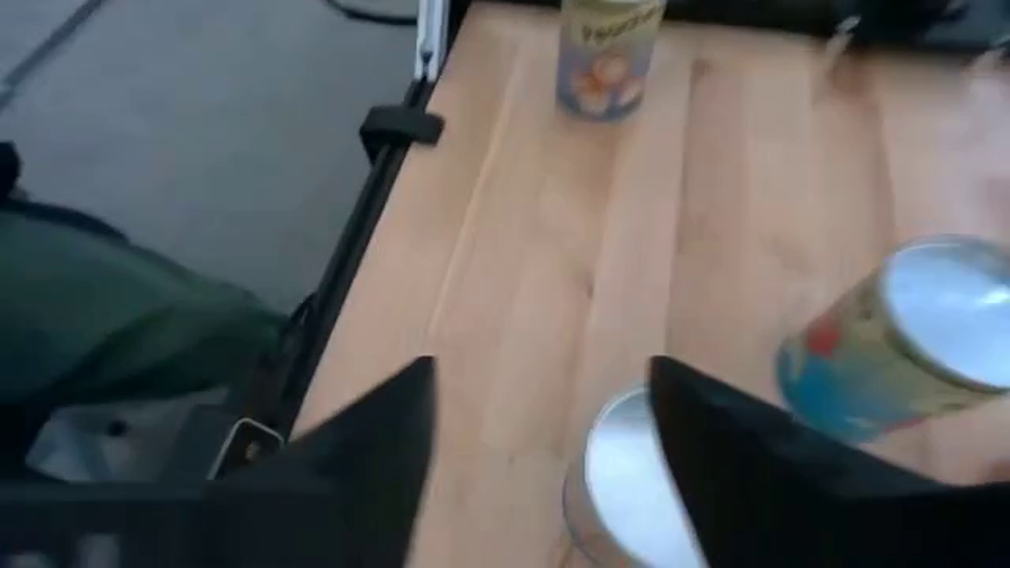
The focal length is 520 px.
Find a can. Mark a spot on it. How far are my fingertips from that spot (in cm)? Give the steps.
Where the fingertips would meet: pixel (553, 376), depth ≈ 10.9 cm
Can: pixel (900, 357), depth ≈ 20.3 cm
Forward = object depth - fingertip depth = 20.3 - 10.9 = 9.4 cm
Right of the fingertips ≈ 14.7 cm
Down from the fingertips ≈ 0.9 cm
Total distance = √(forward² + right² + down²) = √(9.4² + 14.7² + 0.9²) = 17.5 cm
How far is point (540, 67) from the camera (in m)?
0.42
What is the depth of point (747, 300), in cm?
31.2
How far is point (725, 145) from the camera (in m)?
0.37
